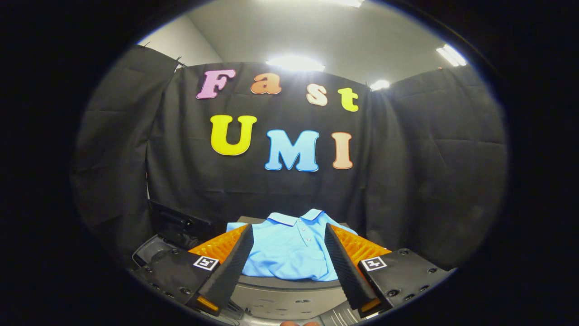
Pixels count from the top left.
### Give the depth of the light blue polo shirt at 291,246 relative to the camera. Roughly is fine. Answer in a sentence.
The light blue polo shirt at 291,246 is at a depth of 29 centimeters.

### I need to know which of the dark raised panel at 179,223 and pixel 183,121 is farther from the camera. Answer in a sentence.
Comparing how far the dark raised panel at 179,223 and pixel 183,121 are from the camera, the farther is pixel 183,121.

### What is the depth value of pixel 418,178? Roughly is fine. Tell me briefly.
Pixel 418,178 appears at a camera distance of 61 centimeters.

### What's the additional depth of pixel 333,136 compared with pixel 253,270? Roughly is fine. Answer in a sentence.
Pixel 333,136 sits deeper in the scene than pixel 253,270, by 78 centimeters.

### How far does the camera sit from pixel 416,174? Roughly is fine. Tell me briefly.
Pixel 416,174 is at a depth of 63 centimeters.

